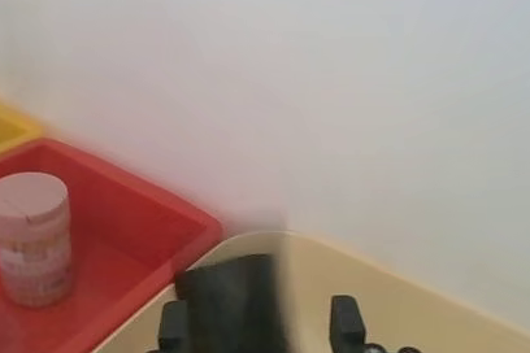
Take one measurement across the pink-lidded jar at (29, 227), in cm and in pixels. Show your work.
Actual span ~ 8.8 cm
Edge pixels: (22, 172), (41, 305)
Span in the image = sqrt((41 - 22)**2 + (305 - 172)**2) = 134 px
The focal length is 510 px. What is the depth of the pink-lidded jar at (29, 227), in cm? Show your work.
Distance from the camera = focal length * actual span / span in the image = 510 * 8.8 / 134 = 33.5 cm
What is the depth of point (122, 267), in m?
0.378
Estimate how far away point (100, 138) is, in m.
0.396
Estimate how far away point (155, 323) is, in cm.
26.8
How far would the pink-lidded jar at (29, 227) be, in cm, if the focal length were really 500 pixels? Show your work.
Distance from the camera = focal length * actual span / span in the image = 500 * 8.8 / 134 = 32.8 cm
